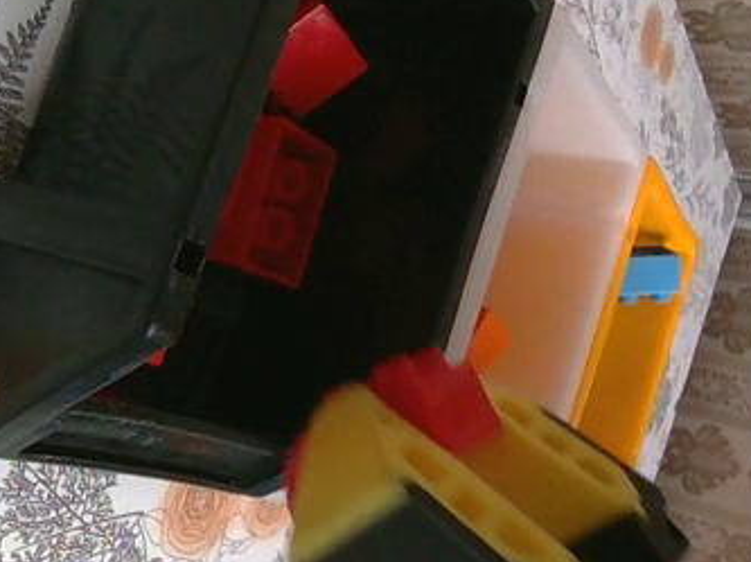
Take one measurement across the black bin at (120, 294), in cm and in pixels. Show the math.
Actual size ≈ 12.9 cm
Edge pixels: (56, 67), (485, 205)
Apparent size = sqrt((485 - 56)^2 + (205 - 67)^2) = 451 px
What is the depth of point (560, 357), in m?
0.359
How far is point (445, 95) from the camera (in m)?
0.278
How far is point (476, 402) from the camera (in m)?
0.210
